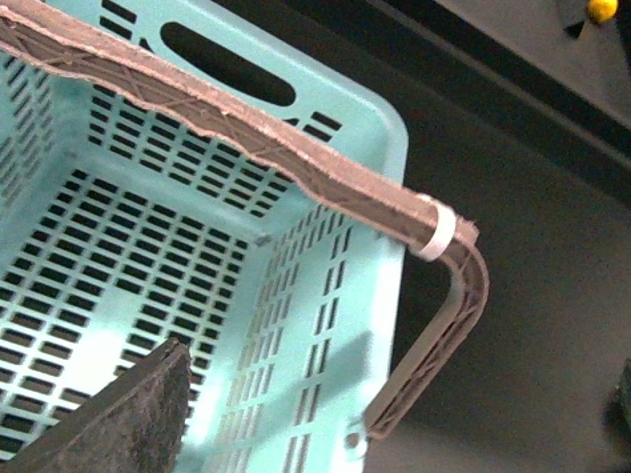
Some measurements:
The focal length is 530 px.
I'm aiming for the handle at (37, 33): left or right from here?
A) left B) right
A) left
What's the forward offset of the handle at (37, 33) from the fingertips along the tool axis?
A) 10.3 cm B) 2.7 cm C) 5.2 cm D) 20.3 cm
A) 10.3 cm
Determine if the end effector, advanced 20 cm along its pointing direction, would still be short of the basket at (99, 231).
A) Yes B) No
A) Yes
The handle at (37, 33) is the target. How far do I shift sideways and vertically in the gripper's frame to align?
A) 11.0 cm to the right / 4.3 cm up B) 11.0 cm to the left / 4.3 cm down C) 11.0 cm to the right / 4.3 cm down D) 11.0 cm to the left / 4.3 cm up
D) 11.0 cm to the left / 4.3 cm up
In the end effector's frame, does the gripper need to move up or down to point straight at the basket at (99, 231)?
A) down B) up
A) down
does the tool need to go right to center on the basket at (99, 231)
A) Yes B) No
B) No
